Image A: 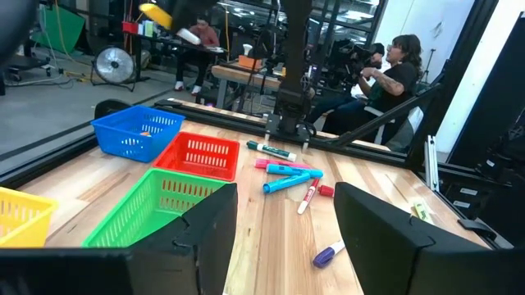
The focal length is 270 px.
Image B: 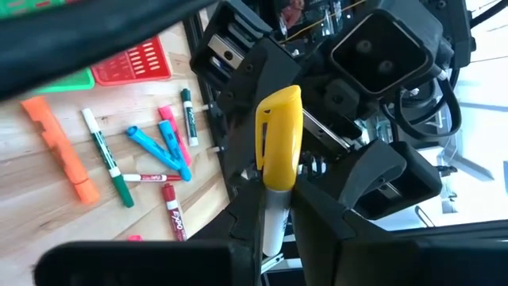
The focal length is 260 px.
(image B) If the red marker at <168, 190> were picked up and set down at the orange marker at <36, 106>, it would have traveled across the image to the left.
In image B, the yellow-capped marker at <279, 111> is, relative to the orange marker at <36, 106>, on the right.
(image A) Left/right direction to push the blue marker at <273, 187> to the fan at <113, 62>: left.
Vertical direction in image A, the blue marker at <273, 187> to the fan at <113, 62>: up.
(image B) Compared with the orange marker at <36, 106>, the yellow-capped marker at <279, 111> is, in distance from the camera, closer.
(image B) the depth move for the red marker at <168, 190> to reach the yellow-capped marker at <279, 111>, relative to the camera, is closer
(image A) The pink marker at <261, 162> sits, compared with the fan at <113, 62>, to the right in the photo.
